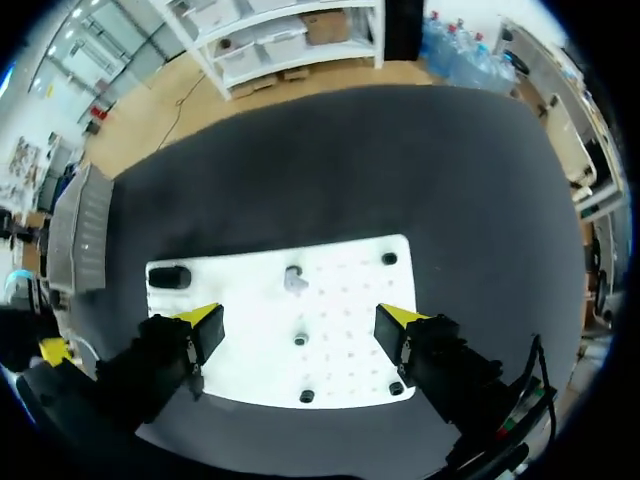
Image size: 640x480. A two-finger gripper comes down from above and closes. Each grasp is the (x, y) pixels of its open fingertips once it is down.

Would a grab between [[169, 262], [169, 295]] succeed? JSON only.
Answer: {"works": true}

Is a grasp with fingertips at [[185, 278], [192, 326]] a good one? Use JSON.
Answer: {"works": false, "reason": "finger_hits_object"}

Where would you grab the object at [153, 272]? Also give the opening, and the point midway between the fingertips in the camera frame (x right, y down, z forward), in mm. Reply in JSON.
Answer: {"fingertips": [[174, 258], [176, 299]], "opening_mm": 45, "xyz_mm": [-143, 50, 194]}

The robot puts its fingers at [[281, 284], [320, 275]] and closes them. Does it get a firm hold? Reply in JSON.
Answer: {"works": true}

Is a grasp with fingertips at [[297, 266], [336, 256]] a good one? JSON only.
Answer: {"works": false, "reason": "finger_hits_object"}

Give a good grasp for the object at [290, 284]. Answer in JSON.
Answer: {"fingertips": [[278, 281], [322, 272]]}

